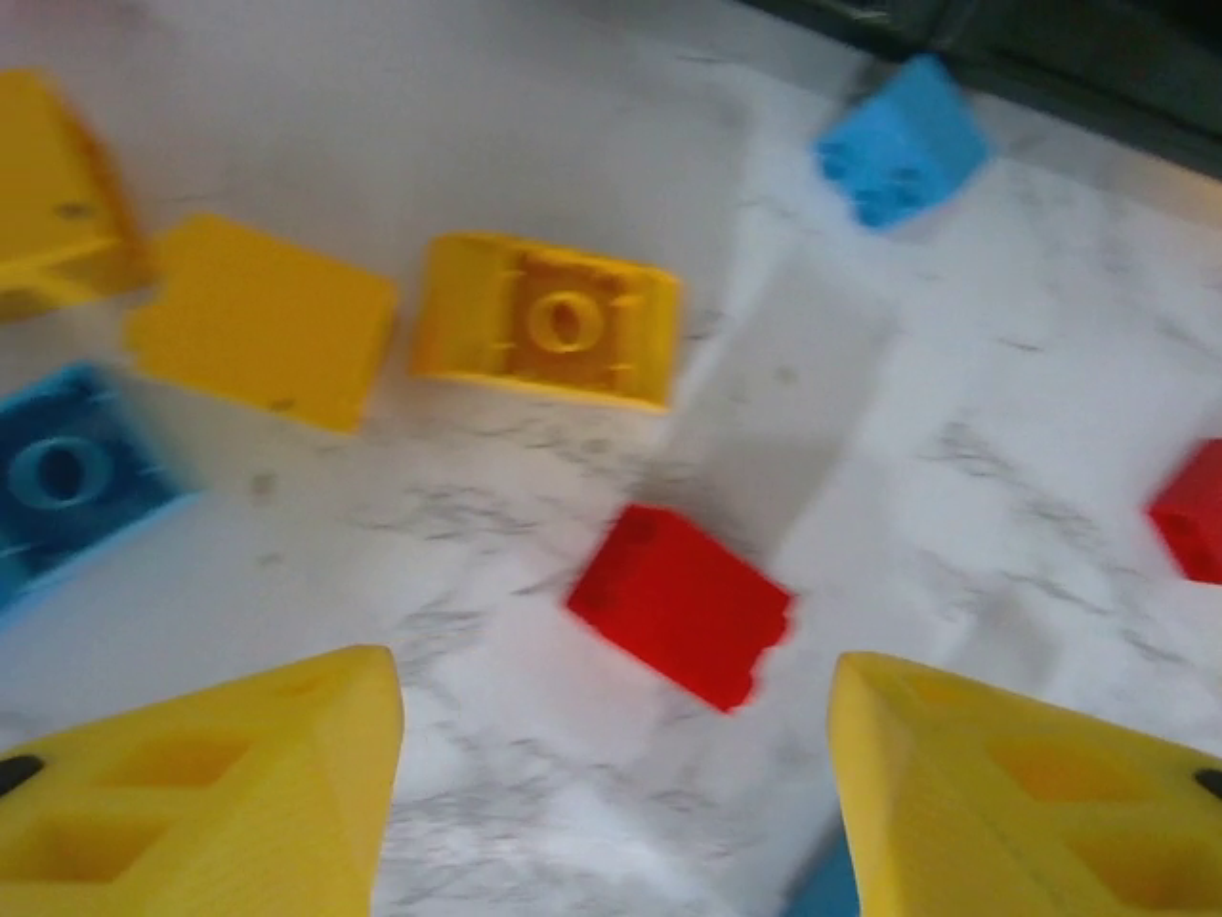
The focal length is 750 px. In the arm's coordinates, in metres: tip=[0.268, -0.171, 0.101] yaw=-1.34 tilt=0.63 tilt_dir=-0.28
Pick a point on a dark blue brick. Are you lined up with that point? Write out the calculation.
Dark blue brick: pixel (58, 478)
Going straight down, the gripper lands at: (492, 584)
Error right in the picture ≈ -0.085 m
Error up in the picture ≈ 0.026 m
Picture right, in the arm's axes = (cos(yaw), sin(yaw)) = (cos(-1.34), sin(-1.34)) = (0.229, -0.973)
Picture up, in the arm's axes = (-sin(yaw), cos(yaw)) = (0.973, 0.229)
Move = error right * picture right + error up * picture up = -0.085 * (0.229, -0.973) + 0.026 * (0.973, 0.229) = (0.006, 0.089) m
Target = tip + move = (0.268, -0.171) + (0.006, 0.089) = (0.274, -0.082) m
Length of the move = sqrt(0.006^2 + 0.089^2) = 0.089 m
Lined up (within 0.02 m)? 0.089 >= 0.02, so no
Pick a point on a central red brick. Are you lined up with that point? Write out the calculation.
Central red brick: pixel (678, 602)
Going straight down, the gripper lands at: (492, 584)
Error right in the picture ≈ 0.035 m
Error up in the picture ≈ 0.000 m
Picture right, in the arm's axes = (cos(yaw), sin(yaw)) = (cos(-1.34), sin(-1.34)) = (0.229, -0.973)
Picture up, in the arm's axes = (-sin(yaw), cos(yaw)) = (0.973, 0.229)
Move = error right * picture right + error up * picture up = 0.035 * (0.229, -0.973) + 0.000 * (0.973, 0.229) = (0.008, -0.034) m
Target = tip + move = (0.268, -0.171) + (0.008, -0.034) = (0.276, -0.205) m
Length of the move = sqrt(0.008^2 + (-0.034)^2) = 0.035 m
Lined up (within 0.02 m)? 0.035 >= 0.02, so no
